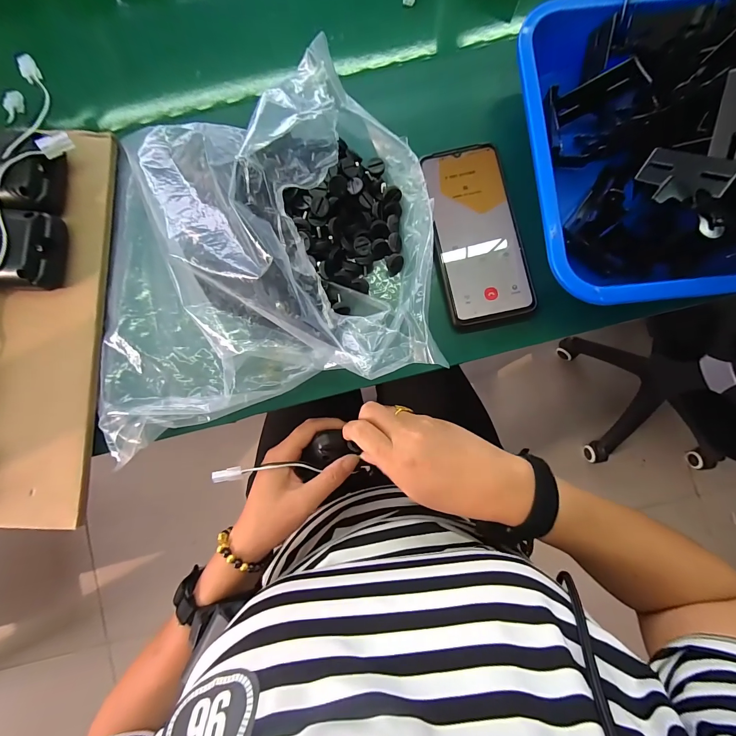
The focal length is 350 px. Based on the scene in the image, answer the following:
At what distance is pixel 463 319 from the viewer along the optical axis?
12.04 inches

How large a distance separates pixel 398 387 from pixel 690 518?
1119 mm

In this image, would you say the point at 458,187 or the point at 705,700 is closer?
the point at 705,700

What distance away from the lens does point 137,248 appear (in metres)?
0.314

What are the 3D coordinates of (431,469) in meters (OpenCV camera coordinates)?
(0.048, 0.077, 0.264)

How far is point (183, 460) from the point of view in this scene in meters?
1.258

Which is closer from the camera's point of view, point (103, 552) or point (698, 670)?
point (698, 670)

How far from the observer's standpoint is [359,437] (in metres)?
0.286

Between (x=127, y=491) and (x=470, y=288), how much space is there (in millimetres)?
1281

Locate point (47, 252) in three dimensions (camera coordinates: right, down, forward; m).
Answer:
(-0.269, -0.097, 0.291)

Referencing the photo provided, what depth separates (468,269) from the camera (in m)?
0.309

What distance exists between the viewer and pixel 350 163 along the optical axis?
12.12 inches

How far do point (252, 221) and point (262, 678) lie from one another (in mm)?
271

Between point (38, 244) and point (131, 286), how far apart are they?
2.86 inches

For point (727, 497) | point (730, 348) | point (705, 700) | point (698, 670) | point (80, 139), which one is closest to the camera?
point (705, 700)

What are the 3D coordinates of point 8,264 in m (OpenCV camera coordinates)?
(-0.289, -0.084, 0.279)

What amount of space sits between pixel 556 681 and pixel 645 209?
35.8 centimetres

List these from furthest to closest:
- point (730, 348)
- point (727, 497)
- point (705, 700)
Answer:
1. point (727, 497)
2. point (730, 348)
3. point (705, 700)

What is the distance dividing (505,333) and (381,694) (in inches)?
10.54

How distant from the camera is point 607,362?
1.002 m

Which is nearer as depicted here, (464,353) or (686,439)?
(464,353)

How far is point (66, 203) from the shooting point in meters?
0.304

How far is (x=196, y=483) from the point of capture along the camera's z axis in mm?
1296
